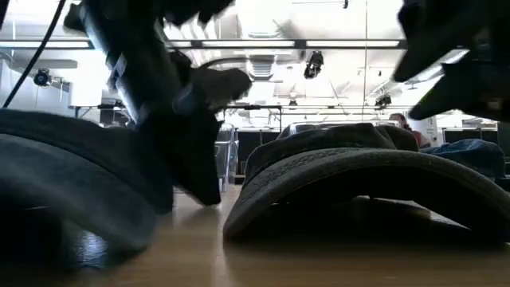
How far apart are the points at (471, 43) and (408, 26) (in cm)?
6.0
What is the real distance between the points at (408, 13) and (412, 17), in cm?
0.5
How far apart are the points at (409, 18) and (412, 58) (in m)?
0.103
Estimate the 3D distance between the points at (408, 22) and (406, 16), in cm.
0.7
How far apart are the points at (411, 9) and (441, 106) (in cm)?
11.2
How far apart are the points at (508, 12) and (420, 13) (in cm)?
7.3
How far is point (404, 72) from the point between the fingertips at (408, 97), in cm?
2.3
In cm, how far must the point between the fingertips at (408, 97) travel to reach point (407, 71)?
2.3
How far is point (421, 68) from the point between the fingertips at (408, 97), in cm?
2.4
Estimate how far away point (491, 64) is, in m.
0.199
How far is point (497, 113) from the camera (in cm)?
23.4
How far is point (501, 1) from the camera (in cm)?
15.7
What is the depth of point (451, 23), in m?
0.167
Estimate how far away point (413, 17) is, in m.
0.250
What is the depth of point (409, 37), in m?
0.264
